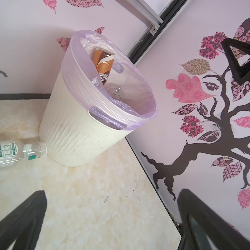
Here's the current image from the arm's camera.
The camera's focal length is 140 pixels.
**teleop check: sideways distance from claw to the bin @ (82, 134)? (Unit: centimetres)**
6.3 cm to the left.

**Along the gripper's pointing direction, would the bin @ (82, 134) lie beyond a 14 cm advance? Yes or no?**
Yes.

